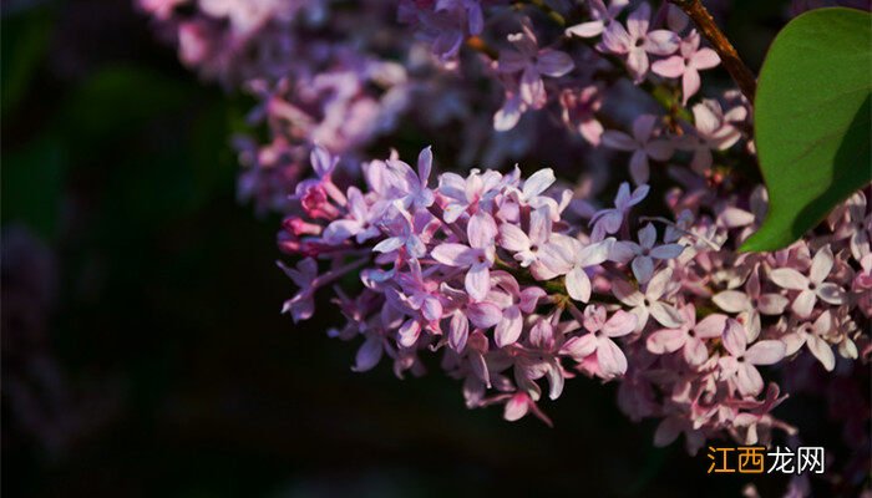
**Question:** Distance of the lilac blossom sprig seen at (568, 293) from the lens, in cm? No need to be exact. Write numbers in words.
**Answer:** thirty-two centimetres

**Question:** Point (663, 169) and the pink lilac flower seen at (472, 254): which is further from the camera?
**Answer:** point (663, 169)

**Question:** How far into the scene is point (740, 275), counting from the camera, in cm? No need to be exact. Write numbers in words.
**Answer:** thirty-four centimetres

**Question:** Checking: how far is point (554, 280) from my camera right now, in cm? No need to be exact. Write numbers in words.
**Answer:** thirty-three centimetres

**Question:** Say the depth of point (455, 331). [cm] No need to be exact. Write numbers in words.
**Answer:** thirty-two centimetres

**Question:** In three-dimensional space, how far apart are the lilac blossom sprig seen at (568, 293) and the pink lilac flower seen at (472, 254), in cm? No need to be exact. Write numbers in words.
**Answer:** two centimetres

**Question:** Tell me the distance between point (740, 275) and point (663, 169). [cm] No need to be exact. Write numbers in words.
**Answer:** five centimetres

